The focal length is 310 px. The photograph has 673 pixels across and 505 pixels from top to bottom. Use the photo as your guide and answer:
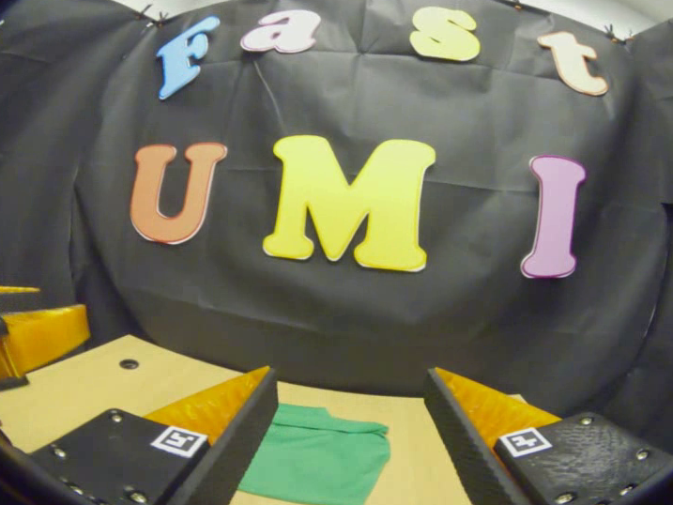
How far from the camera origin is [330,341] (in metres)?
0.633

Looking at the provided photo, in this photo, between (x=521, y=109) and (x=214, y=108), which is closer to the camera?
(x=521, y=109)

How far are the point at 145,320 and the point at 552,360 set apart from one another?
1087mm

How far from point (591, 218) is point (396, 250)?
47.6 cm

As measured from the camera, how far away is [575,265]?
1.693ft

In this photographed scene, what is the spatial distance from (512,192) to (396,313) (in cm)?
38.1

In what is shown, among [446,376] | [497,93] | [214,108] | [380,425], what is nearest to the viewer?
[446,376]

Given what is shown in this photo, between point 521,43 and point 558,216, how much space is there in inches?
22.89

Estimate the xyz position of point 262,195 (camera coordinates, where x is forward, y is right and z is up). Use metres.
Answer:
(0.648, -0.167, 0.143)

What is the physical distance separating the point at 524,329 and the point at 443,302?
0.716 ft

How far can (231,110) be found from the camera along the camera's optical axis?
2.162ft

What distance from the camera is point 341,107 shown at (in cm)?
60.9

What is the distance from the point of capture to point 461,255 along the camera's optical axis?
0.573 m

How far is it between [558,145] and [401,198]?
41.8 centimetres

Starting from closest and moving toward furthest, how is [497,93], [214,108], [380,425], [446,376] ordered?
1. [446,376]
2. [380,425]
3. [497,93]
4. [214,108]

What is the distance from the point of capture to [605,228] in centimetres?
48.9

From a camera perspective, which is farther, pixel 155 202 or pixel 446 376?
pixel 155 202

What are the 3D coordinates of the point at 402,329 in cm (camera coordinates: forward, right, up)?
(60.4, 13.7, -18.6)

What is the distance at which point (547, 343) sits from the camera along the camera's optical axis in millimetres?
552

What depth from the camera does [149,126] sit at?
685mm

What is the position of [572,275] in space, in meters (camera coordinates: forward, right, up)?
(0.521, 0.526, -0.065)

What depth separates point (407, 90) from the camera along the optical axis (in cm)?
58.6
